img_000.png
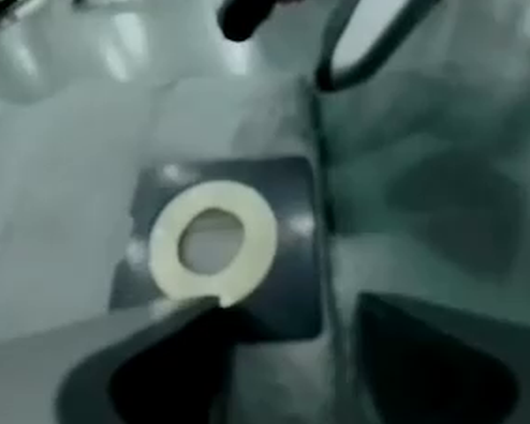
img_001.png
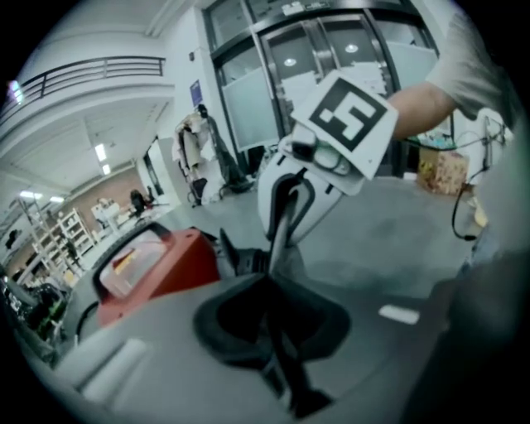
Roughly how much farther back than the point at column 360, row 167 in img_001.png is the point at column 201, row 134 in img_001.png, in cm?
170.8
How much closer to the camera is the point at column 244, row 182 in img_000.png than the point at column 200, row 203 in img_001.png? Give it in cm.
175.4
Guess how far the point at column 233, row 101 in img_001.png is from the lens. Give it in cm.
172.3
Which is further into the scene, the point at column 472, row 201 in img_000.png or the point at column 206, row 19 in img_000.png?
point at column 206, row 19 in img_000.png
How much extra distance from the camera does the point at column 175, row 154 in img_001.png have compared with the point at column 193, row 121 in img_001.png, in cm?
42.4
